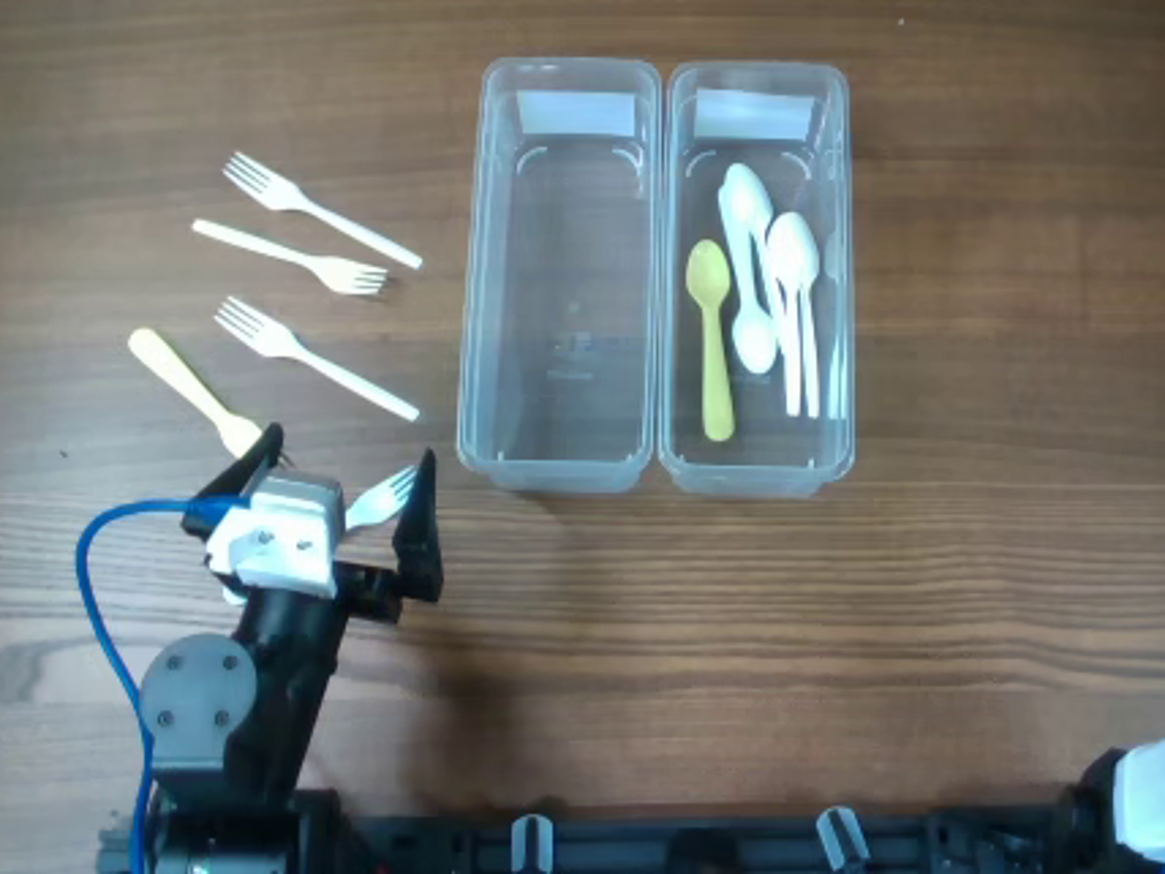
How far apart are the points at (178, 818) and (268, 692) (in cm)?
10.5
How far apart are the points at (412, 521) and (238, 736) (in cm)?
15.9
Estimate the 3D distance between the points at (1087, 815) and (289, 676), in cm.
45.2
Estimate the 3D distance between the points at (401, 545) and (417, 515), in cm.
2.3
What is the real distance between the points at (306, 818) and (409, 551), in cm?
14.9
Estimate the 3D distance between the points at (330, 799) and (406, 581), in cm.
12.9
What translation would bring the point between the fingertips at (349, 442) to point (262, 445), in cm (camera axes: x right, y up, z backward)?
-4.9, -0.1, 1.5
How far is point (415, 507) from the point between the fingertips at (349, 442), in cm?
7.5
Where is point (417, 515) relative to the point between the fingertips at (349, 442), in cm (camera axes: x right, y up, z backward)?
5.1, -4.1, 4.9
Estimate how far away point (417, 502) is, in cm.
72.3
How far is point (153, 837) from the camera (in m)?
0.646
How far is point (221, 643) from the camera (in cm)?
60.7
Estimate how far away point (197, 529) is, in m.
0.714
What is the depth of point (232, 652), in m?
0.605
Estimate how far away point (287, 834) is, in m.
0.637
